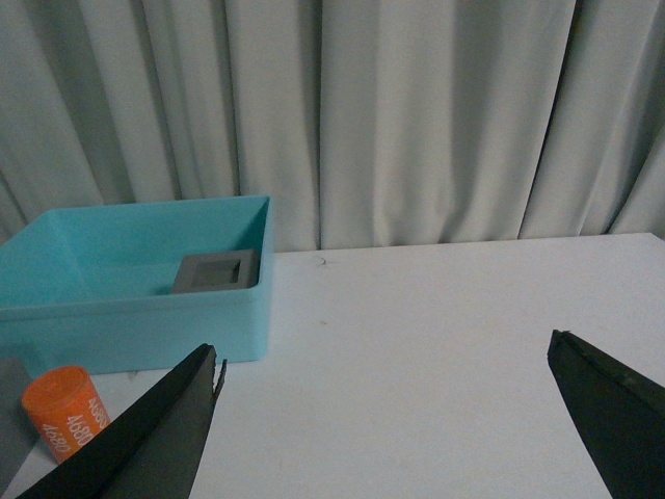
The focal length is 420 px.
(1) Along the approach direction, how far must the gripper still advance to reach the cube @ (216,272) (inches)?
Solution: 12.9
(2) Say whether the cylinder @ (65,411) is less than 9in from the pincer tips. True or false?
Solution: false
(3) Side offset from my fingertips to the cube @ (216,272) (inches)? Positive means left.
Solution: 5.7
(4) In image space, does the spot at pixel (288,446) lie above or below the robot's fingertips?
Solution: below
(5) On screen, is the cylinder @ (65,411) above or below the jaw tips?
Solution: below
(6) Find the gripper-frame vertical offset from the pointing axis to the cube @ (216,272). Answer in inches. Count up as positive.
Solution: -7.4
